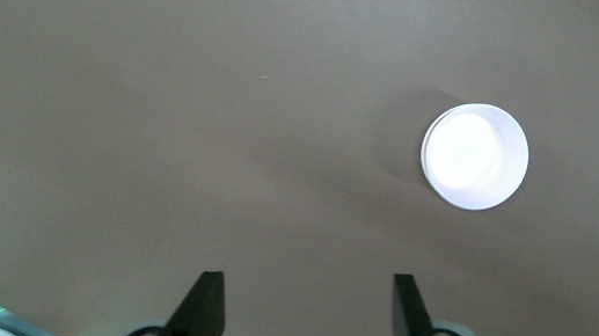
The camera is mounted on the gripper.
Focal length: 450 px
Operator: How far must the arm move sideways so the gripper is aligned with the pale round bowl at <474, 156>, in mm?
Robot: 179 mm to the right
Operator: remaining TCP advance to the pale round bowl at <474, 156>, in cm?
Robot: around 38.7 cm
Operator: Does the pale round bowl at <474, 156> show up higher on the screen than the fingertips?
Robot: yes
